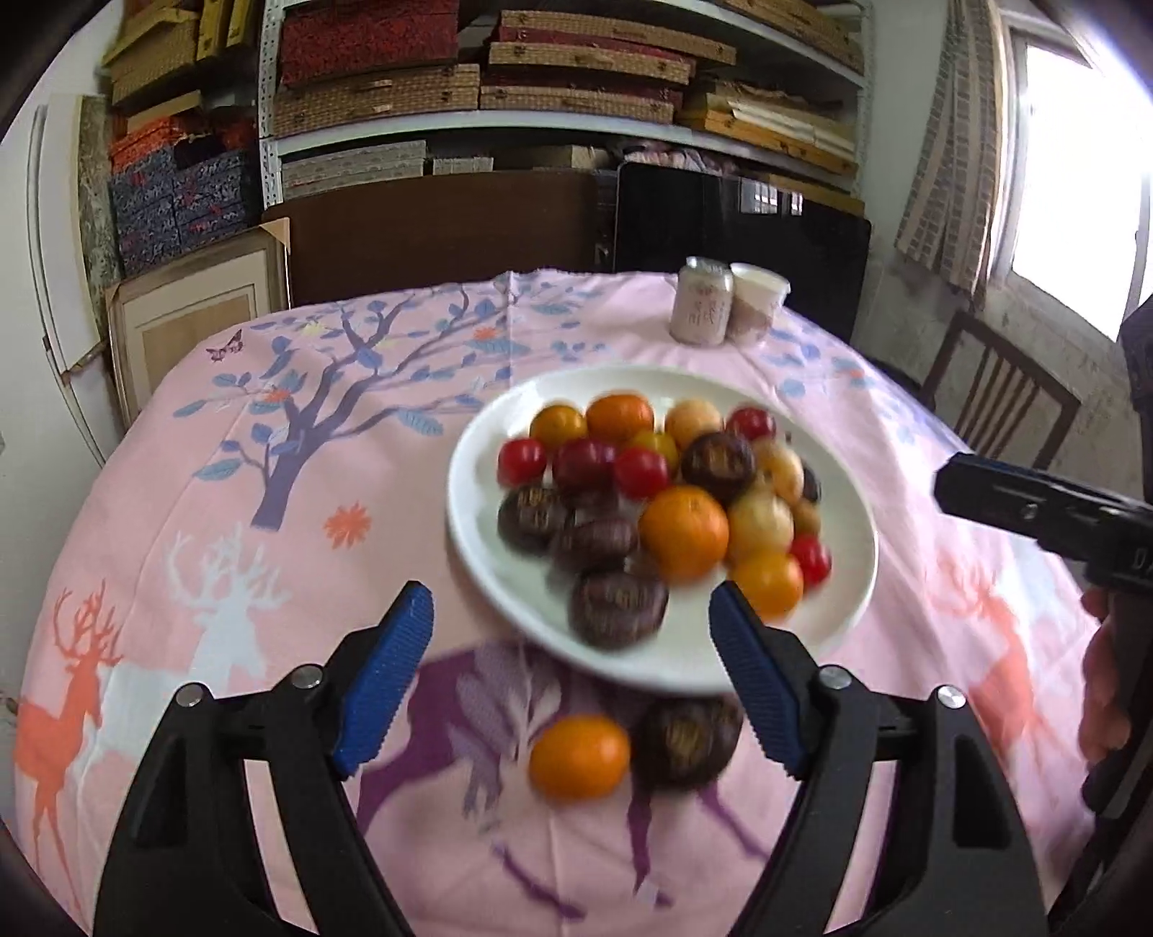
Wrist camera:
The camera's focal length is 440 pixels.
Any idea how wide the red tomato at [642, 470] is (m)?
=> 0.028 metres
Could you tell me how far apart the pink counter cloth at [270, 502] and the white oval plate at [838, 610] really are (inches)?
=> 13.7 inches
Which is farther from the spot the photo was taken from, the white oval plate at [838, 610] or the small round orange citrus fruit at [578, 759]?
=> the white oval plate
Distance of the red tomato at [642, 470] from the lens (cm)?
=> 22.3 centimetres
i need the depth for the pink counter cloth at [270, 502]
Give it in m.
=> 0.248 metres
